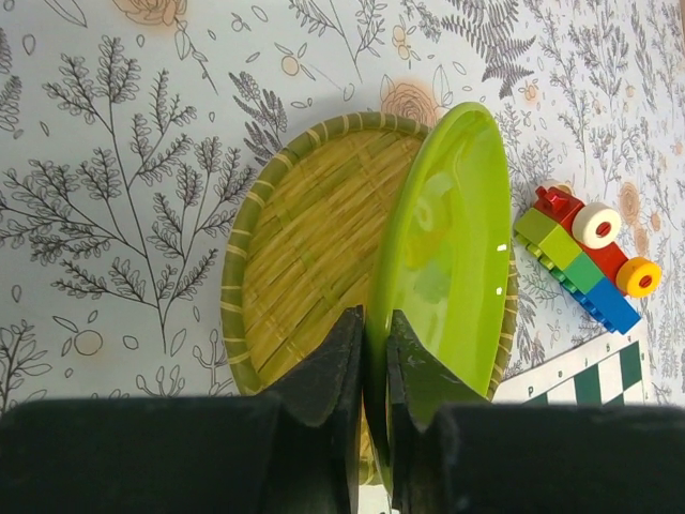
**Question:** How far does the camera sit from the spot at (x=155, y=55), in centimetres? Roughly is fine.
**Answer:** That's 19 centimetres.

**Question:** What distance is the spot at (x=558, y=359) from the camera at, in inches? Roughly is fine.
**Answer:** Approximately 13 inches.

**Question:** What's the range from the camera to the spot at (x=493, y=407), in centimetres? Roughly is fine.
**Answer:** Looks like 3 centimetres.

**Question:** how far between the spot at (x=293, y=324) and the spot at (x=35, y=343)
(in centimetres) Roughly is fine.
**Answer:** The distance is about 9 centimetres.

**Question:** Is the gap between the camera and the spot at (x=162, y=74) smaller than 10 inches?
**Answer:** Yes

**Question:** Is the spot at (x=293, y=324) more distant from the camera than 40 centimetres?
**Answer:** No

